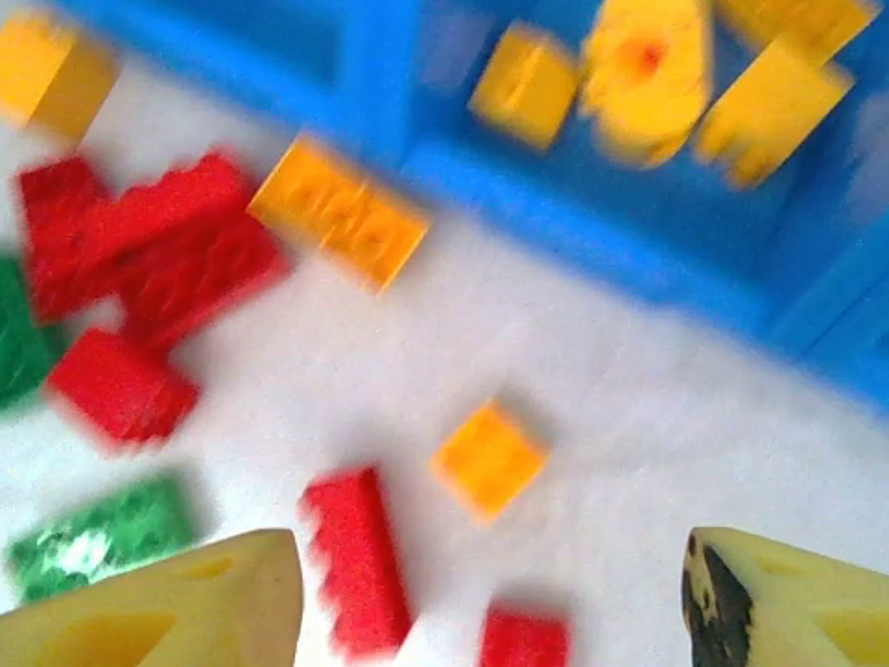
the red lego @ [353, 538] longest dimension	0.064 metres.
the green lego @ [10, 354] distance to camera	0.281 metres.
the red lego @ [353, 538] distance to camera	0.253 metres.
